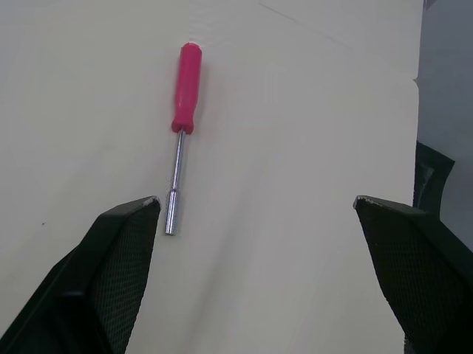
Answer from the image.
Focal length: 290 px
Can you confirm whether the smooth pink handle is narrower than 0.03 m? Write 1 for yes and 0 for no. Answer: 1
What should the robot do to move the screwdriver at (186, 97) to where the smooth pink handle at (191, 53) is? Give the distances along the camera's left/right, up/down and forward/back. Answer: 0.002 m right, 0.042 m up and 0.012 m forward
